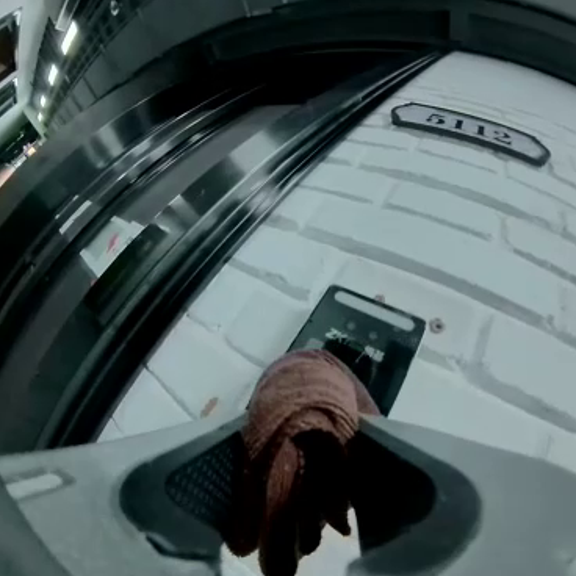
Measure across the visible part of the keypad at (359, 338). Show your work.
Real size ≈ 7.0 cm
Endpoints: (314, 308), (407, 369)
Apparent size = √((407 − 314)² + (369 − 308)²) = 111 px
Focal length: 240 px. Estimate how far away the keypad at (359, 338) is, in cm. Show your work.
Depth = focal length × real size / apparent size = 240 × 7.0 / 111 = 15.1 cm
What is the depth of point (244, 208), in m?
0.236
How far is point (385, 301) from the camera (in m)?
0.180
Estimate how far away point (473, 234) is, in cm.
19.5
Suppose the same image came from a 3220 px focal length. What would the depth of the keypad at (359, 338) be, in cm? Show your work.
Depth = focal length × real size / apparent size = 3220 × 7.0 / 111 = 203.1 cm
